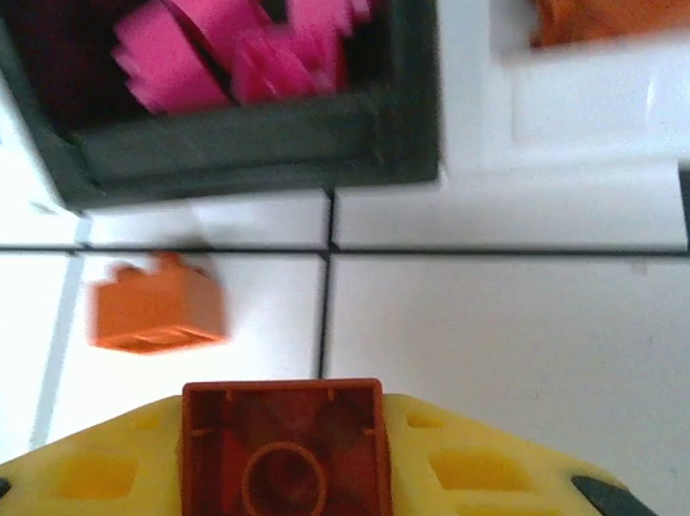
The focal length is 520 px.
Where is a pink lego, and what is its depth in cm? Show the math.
Pixel: (171, 81)
Endpoints: (131, 90), (192, 49)
Span in pixels = sqrt((192 - 131)^2 + (90 - 49)^2) = 73 px
True span: about 2.6 cm
Depth = focal length * true span / span in pixels = 520 * 2.6 / 73 = 18.5 cm
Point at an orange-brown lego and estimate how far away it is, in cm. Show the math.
Pixel: (171, 308)
Endpoints: (95, 303), (221, 303)
Span in pixels = 221 - 95 = 126 px
True span: about 3.8 cm
Depth = focal length * true span / span in pixels = 520 * 3.8 / 126 = 15.7 cm
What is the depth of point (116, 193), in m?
0.160
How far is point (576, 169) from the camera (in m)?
0.122
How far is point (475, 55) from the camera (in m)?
0.113
